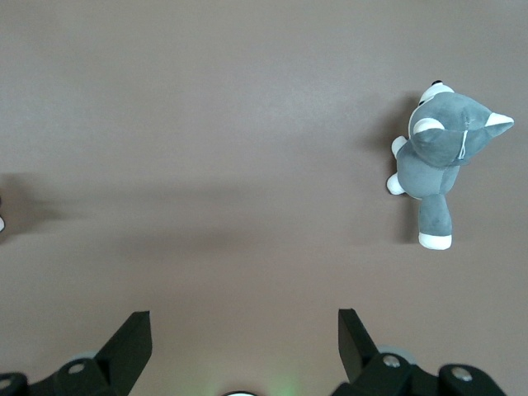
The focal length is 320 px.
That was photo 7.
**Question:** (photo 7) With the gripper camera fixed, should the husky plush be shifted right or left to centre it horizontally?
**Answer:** left

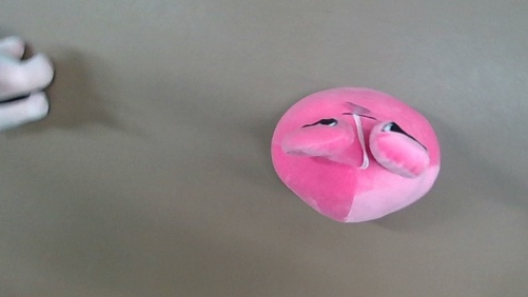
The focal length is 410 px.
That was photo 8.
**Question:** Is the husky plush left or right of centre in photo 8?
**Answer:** left

